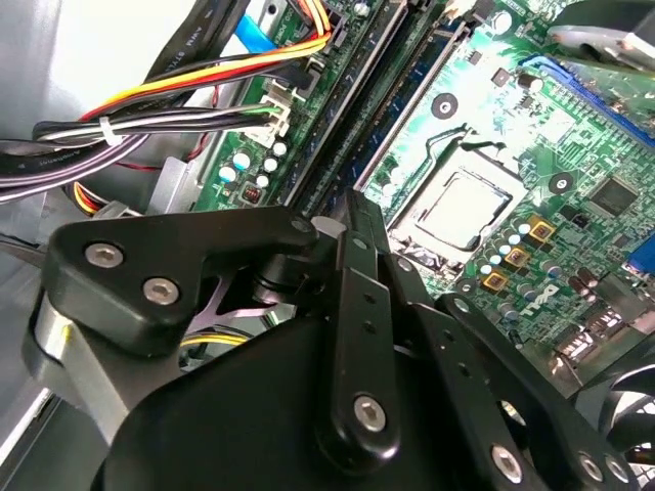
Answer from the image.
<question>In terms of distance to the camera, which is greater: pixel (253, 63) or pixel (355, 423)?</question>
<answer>Pixel (253, 63) is more distant.</answer>
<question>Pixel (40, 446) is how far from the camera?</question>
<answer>Pixel (40, 446) sits about 197 mm away.</answer>
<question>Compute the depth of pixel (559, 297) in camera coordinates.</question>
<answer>About 241 mm.</answer>
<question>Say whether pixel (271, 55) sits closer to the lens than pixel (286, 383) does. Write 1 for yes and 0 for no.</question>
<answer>0</answer>
